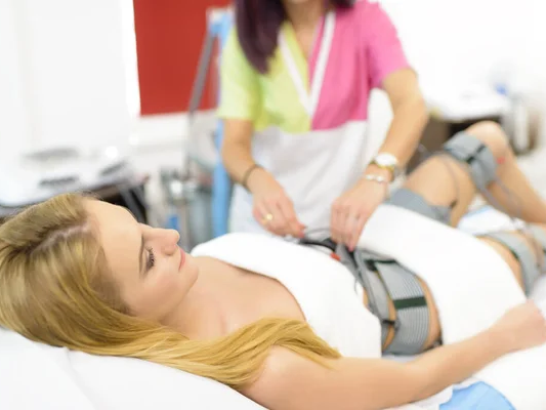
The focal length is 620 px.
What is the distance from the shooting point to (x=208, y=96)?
2904mm

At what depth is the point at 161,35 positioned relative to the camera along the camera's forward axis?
2.69 m

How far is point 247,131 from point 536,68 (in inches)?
62.2

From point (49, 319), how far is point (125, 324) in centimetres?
10

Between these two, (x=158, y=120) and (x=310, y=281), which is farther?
(x=158, y=120)

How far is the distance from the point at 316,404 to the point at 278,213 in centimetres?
44

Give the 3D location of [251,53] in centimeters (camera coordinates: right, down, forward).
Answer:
(-5, -37, 149)

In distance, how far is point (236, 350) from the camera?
85 centimetres

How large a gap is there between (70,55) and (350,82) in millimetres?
1341

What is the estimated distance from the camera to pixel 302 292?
3.42 ft

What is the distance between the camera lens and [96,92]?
249cm

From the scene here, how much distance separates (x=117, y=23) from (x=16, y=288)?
189 cm

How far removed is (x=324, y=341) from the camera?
2.99 ft

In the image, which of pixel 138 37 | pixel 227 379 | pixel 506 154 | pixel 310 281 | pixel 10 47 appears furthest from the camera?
pixel 138 37

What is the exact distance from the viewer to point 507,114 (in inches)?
102

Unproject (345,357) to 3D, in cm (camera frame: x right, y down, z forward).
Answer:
(11, 23, 92)

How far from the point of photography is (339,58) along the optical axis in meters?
1.51

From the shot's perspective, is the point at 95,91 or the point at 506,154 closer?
the point at 506,154

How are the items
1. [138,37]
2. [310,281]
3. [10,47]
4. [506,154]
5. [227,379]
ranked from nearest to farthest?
[227,379] < [310,281] < [506,154] < [10,47] < [138,37]

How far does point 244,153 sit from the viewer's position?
150cm

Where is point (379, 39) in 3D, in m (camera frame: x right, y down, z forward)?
(0.26, -0.40, 1.48)

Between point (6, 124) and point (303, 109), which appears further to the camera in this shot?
point (6, 124)

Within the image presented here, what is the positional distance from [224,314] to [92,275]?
0.85ft
